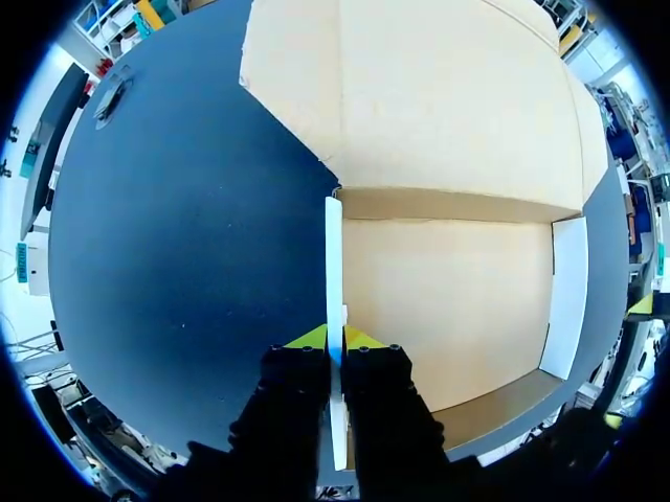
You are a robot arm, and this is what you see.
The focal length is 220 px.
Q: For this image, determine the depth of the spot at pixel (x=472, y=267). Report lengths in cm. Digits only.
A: 11.9
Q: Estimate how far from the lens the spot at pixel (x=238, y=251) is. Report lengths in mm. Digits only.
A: 123
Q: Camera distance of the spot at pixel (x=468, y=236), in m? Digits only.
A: 0.121
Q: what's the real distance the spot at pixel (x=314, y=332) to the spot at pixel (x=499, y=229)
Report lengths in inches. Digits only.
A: 5.3
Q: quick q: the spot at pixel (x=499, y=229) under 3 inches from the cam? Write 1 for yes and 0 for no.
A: 0
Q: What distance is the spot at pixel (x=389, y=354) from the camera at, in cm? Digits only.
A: 7.6
